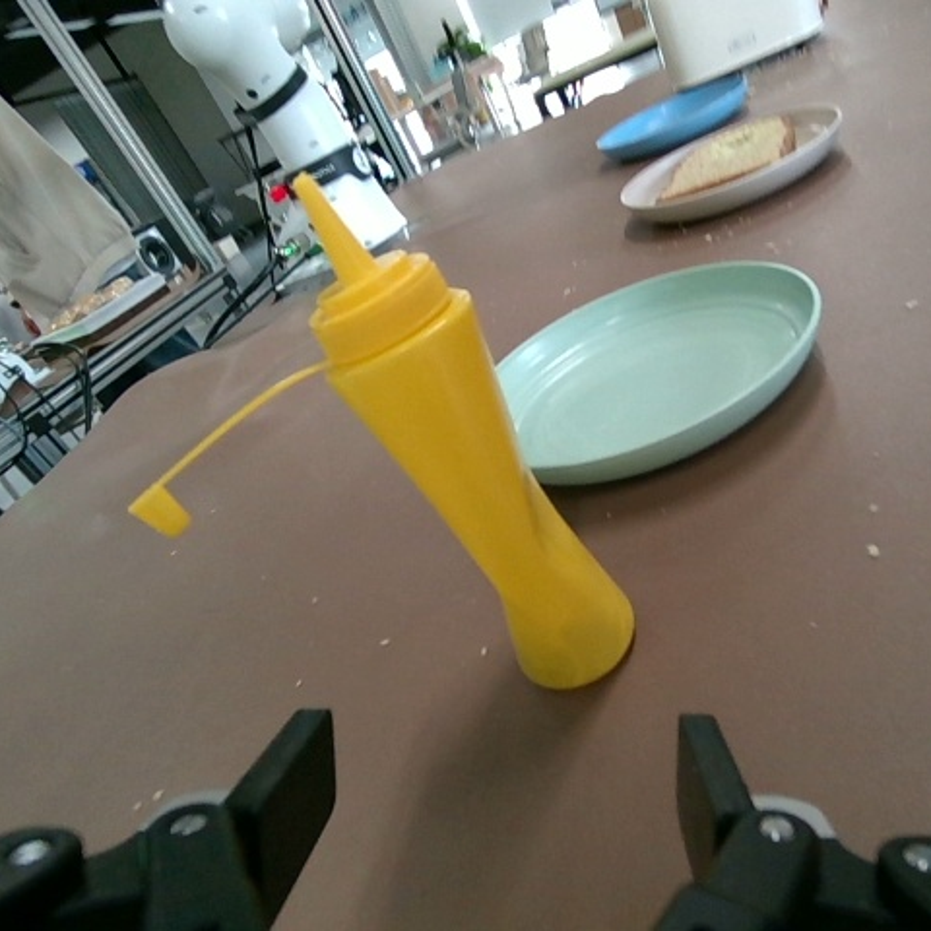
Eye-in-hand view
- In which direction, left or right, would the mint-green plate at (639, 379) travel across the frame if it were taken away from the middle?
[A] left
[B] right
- B
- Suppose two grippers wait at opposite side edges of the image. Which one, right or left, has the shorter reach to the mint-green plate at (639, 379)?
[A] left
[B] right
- B
